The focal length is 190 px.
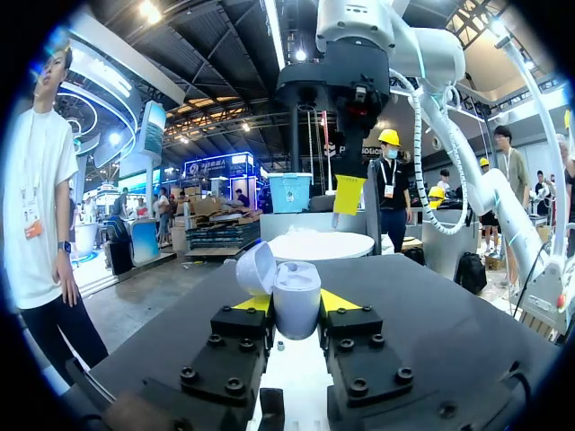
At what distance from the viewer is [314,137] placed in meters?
5.271

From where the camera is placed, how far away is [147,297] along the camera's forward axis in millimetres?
1443

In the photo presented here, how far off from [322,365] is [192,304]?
0.985 ft

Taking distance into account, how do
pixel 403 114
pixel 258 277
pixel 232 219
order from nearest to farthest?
pixel 258 277, pixel 232 219, pixel 403 114

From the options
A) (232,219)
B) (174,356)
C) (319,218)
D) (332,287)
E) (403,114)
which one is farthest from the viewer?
(403,114)

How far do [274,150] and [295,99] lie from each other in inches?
248.20

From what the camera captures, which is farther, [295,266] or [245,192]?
[245,192]

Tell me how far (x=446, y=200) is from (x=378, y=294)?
2.007m

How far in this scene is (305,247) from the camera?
943 millimetres

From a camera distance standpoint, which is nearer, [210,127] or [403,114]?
[403,114]

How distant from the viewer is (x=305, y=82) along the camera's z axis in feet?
0.457

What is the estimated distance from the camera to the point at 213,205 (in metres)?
3.026

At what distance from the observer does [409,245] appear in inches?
76.01

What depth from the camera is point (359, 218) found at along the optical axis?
1.382 m

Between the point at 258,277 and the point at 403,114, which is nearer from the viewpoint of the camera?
the point at 258,277

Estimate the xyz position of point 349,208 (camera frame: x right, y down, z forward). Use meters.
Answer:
(0.049, -0.010, 0.167)

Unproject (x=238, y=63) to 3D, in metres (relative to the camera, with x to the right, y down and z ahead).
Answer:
(-1.430, -3.885, 3.328)

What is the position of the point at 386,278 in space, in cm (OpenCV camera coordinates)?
(24.1, 15.7, 44.5)

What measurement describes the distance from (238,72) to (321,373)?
5.617 m

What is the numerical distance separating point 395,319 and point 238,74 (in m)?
5.665

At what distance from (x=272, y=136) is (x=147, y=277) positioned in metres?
5.545

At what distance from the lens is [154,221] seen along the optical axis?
2529 mm

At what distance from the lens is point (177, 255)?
3114 mm
